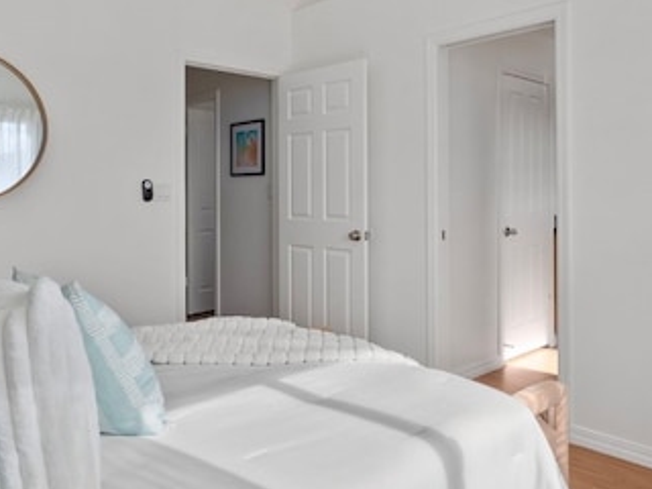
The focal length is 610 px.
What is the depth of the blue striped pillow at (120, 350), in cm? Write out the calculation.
Endpoints: (75, 283), (118, 435)
Physical size ~ 35.6 cm
Apparent size = sqrt((118 - 75)**2 + (435 - 283)**2) = 158 px
Depth = focal length * physical size / apparent size = 610 * 35.6 / 158 = 137.4 cm
